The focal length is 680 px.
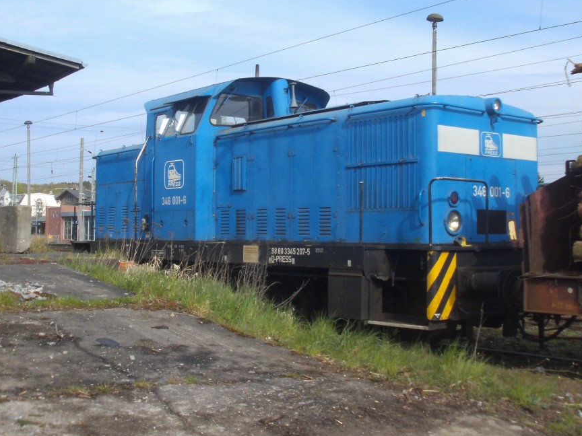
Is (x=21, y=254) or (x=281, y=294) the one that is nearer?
(x=281, y=294)

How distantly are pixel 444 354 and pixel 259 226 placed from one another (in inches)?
159

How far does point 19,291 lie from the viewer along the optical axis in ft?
29.8

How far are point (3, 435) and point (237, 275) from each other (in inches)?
250

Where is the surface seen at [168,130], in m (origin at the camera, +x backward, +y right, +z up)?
(-11.51, -2.09, 1.51)

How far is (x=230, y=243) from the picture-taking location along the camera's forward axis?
10284 mm

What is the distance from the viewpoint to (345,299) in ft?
27.4

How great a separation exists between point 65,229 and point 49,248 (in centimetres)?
3399

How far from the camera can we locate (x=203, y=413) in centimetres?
491

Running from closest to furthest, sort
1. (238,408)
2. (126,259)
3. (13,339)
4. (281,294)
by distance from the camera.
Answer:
(238,408) → (13,339) → (281,294) → (126,259)

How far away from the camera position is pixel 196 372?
6060 mm

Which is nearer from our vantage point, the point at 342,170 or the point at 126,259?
the point at 342,170

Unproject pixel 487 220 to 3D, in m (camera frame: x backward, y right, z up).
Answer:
(-8.27, 2.40, -0.03)

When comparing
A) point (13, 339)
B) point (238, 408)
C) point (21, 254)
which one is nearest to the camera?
point (238, 408)

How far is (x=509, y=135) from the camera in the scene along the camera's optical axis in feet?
29.4

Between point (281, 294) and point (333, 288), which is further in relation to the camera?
point (281, 294)

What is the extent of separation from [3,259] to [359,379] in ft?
33.2

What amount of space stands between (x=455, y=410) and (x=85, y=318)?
4.37m

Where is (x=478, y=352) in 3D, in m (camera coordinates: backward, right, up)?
(-8.46, 2.33, -1.66)

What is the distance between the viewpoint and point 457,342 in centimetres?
754

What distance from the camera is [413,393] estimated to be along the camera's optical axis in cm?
579

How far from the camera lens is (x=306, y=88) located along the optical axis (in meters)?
11.4

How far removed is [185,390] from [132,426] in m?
0.92
